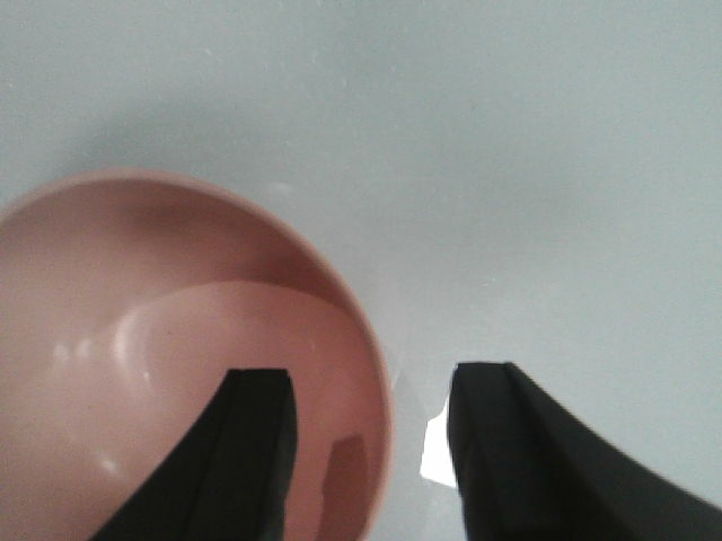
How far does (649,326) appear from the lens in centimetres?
19.9

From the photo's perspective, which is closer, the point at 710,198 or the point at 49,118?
the point at 710,198

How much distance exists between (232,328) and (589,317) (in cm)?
12.7

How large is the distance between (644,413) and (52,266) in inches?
8.11

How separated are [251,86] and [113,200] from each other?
69 mm

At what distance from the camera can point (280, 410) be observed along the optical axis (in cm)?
9.0

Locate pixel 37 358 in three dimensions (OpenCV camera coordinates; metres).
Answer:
(-0.108, 0.034, 0.190)

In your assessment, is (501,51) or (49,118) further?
(49,118)

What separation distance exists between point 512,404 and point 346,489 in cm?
7.8

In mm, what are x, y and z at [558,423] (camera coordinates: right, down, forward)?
(36, 30, 100)

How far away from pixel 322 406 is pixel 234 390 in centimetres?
9.9

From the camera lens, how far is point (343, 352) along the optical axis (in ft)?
0.598

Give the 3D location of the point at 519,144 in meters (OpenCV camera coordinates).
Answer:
(0.057, -0.039, 0.195)

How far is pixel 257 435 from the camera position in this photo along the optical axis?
0.085 meters

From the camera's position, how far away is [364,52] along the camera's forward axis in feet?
0.642

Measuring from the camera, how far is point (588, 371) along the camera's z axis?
0.203 meters

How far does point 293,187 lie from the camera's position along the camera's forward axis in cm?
20.3

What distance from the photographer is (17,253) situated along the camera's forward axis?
16.0 centimetres

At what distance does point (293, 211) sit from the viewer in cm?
20.4

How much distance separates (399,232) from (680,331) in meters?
0.105
